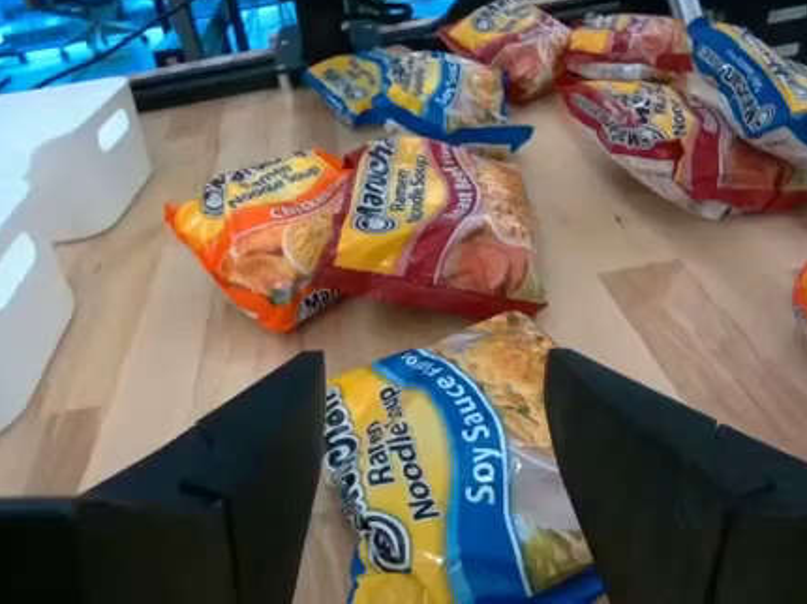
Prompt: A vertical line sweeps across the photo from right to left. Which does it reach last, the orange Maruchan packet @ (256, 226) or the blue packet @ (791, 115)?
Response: the orange Maruchan packet

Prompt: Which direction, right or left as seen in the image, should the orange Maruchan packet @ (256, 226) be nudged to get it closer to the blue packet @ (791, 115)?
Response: right

